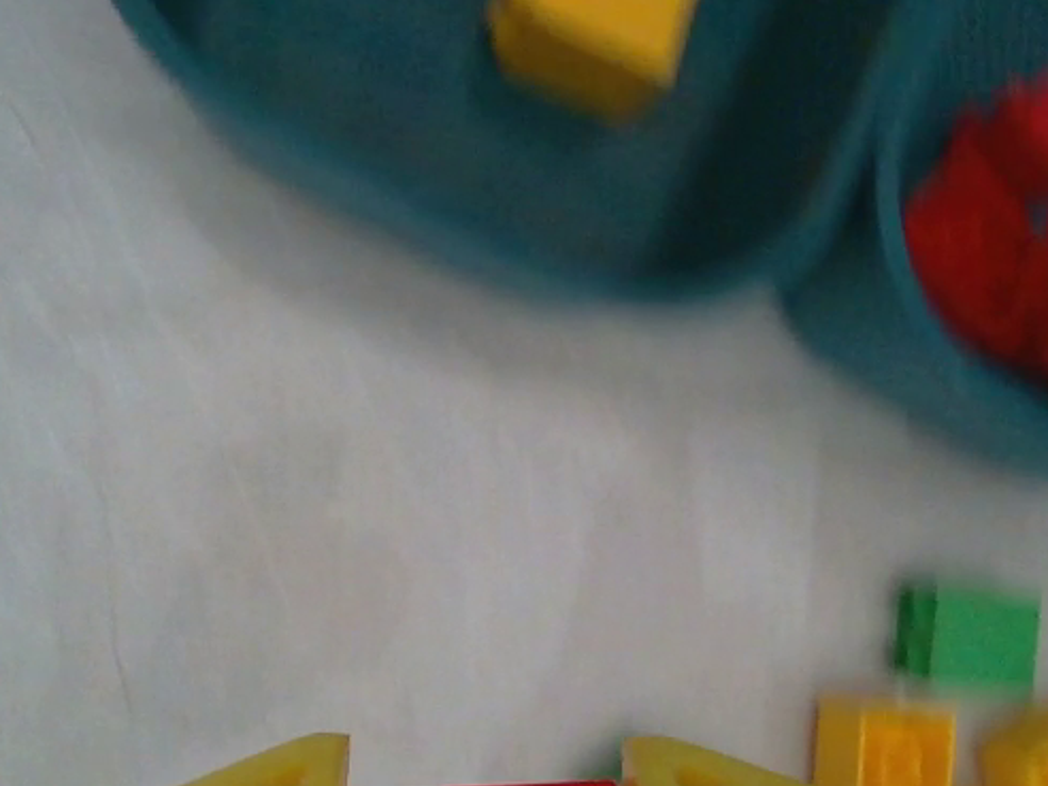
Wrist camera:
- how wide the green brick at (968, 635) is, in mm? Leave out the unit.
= 30
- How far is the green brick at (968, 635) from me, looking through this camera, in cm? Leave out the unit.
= 24.7
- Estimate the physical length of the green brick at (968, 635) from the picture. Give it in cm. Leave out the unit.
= 4.2
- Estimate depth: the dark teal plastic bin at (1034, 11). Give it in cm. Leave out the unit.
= 27.1
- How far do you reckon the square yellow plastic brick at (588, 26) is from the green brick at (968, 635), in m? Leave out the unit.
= 0.202
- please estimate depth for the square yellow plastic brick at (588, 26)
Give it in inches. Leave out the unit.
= 7.8
